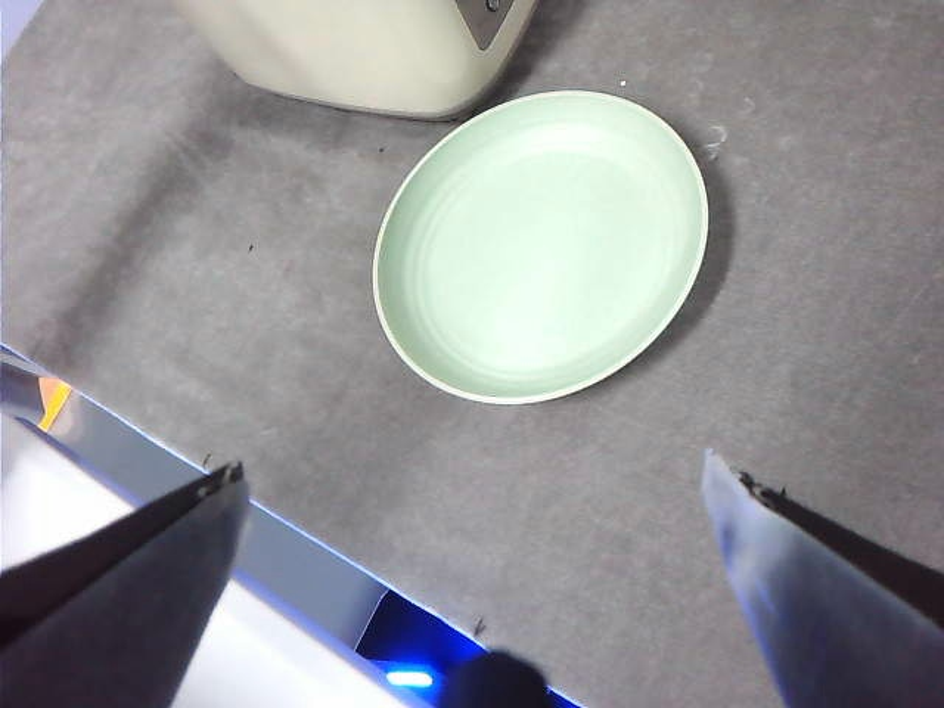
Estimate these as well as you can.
The left-right offset of the plate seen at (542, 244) with respect to the end effector is 4cm to the right.
In the pointing direction, the distance still to close between the jaws and the plate is 27cm.
